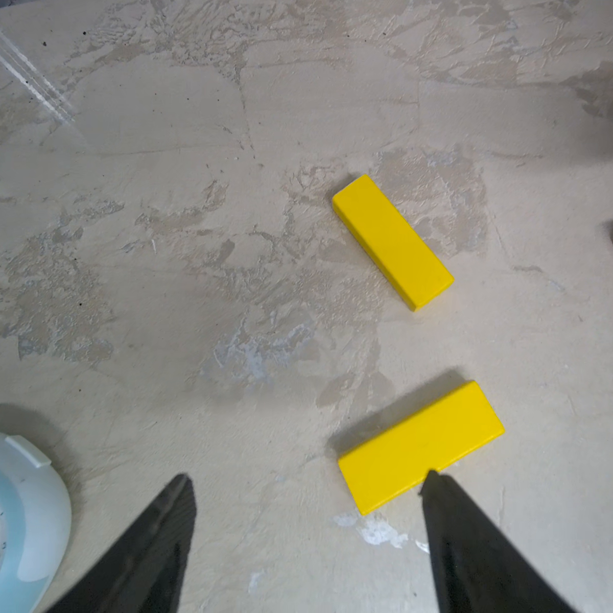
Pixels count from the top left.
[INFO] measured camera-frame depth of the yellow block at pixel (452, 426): 193 mm
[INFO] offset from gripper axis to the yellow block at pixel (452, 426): 75 mm right / 59 mm down
